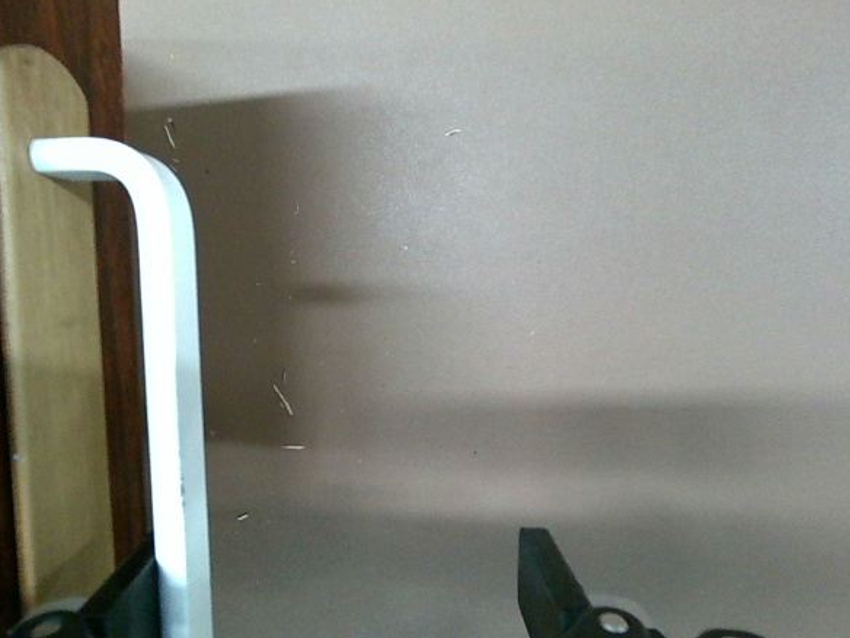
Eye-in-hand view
Please report the distance between the fingertips and the white handle. Round it. Write numbers in words. -> Twelve centimetres
